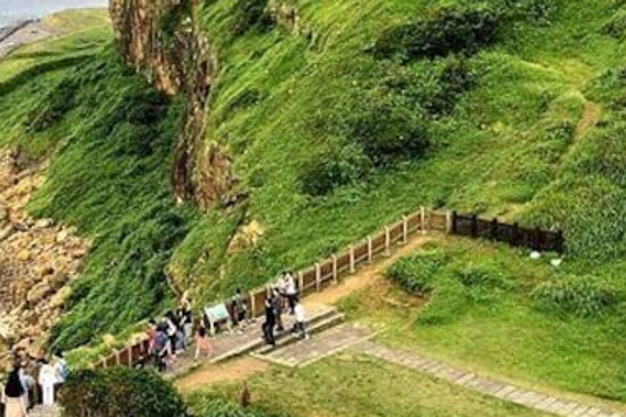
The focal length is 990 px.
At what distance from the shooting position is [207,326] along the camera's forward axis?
83.6 feet

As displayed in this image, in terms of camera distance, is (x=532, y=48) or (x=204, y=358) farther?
(x=532, y=48)

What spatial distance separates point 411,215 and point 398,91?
847cm

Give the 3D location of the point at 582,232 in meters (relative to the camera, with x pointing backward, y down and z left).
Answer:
(-27.64, 0.61, -7.14)

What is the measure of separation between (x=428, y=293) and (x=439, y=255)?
1620 mm

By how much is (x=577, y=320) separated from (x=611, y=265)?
225 centimetres

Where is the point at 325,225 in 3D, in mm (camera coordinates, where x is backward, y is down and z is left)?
(-32625, 552, -369)

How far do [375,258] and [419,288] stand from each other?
7.89 feet

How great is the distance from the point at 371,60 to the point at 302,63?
6.45 metres

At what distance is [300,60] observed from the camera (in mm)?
45508

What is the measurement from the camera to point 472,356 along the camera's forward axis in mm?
23722

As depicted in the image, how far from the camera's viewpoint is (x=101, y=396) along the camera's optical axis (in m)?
16.2

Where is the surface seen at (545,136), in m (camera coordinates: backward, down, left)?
(-32.51, -2.33, -7.35)

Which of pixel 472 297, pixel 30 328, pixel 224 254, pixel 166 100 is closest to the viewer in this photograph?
pixel 472 297

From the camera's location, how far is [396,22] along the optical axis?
40.5 metres

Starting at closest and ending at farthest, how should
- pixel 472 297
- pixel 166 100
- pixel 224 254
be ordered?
1. pixel 472 297
2. pixel 224 254
3. pixel 166 100

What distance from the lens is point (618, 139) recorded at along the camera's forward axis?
3051cm

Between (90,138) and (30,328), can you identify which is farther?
(90,138)

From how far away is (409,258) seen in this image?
28.1m

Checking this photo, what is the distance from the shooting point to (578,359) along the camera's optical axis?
2331 cm

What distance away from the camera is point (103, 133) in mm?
69569

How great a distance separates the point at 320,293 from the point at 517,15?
18.7 meters

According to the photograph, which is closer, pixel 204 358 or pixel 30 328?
pixel 204 358
